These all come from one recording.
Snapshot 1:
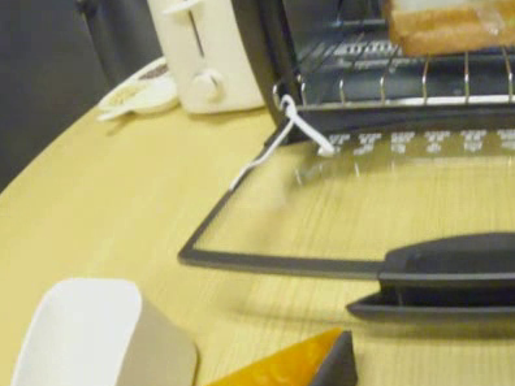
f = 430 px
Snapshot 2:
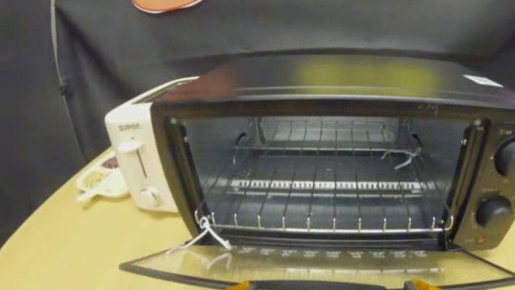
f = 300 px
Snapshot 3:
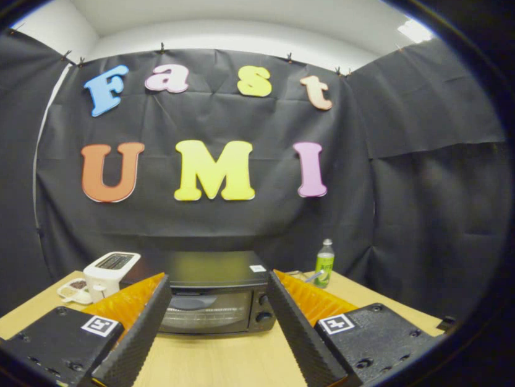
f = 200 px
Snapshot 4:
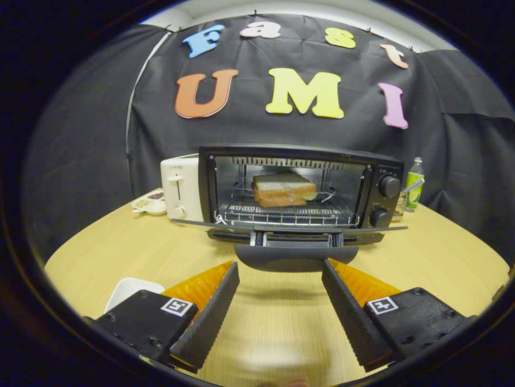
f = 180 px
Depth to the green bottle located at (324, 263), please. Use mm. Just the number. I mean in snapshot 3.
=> 571
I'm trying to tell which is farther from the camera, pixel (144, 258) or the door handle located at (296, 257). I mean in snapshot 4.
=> pixel (144, 258)
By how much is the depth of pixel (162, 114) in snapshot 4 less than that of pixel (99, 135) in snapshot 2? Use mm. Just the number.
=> 144
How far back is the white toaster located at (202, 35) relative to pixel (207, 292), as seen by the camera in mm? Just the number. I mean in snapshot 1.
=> 76
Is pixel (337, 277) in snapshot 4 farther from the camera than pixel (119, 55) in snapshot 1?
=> No.
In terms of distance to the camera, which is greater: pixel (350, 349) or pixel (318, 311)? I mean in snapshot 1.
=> pixel (318, 311)
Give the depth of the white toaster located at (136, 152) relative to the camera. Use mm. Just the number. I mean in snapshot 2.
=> 334
